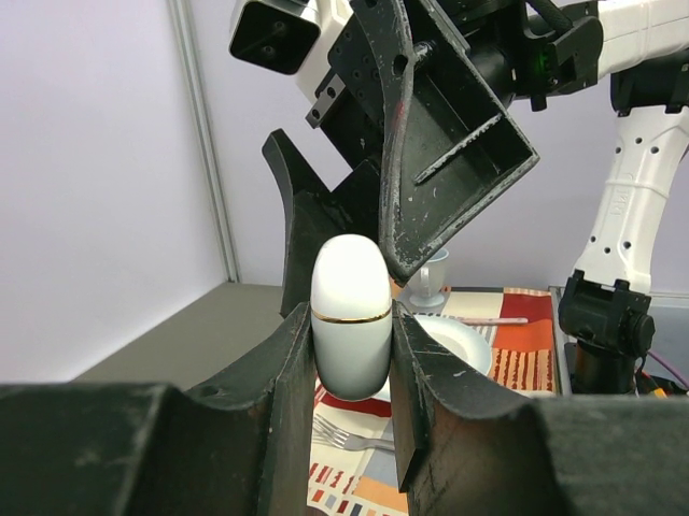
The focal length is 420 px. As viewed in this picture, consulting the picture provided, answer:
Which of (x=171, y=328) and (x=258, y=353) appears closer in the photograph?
(x=258, y=353)

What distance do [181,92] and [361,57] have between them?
0.831 m

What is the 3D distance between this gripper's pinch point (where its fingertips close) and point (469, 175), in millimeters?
72

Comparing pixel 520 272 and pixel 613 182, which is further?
pixel 520 272

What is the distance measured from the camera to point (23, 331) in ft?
2.049

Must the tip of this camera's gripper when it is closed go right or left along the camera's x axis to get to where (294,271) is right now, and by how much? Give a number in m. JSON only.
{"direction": "left", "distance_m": 0.031}

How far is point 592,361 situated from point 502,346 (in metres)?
0.152

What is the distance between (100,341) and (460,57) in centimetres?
78.8

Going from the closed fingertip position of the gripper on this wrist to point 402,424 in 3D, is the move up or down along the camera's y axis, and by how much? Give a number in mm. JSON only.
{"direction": "down", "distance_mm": 21}

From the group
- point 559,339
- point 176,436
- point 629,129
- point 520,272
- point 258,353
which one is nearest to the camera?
point 176,436

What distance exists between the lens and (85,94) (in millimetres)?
702

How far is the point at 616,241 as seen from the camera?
44.4cm

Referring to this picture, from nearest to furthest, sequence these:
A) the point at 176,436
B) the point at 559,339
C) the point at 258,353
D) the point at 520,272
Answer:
the point at 176,436 < the point at 258,353 < the point at 559,339 < the point at 520,272

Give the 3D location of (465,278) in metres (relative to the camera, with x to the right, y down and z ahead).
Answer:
(0.234, 0.041, 0.852)

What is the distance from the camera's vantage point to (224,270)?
104.7 cm

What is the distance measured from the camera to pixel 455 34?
16.7cm

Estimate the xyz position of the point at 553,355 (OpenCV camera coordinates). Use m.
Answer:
(0.291, 0.138, 0.596)

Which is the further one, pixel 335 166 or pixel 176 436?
pixel 335 166

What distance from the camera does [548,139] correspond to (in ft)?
2.351

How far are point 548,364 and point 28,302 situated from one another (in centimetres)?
76.2

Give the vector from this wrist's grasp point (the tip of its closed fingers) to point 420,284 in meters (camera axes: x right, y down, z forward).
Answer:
(0.124, 0.026, 0.598)

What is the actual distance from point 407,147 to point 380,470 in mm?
385

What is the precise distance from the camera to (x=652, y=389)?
515 millimetres

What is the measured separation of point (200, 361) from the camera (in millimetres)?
679

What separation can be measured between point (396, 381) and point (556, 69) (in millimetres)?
247

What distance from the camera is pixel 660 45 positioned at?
0.372m

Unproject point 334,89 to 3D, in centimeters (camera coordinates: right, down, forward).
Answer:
(-0.9, -9.2, 22.7)
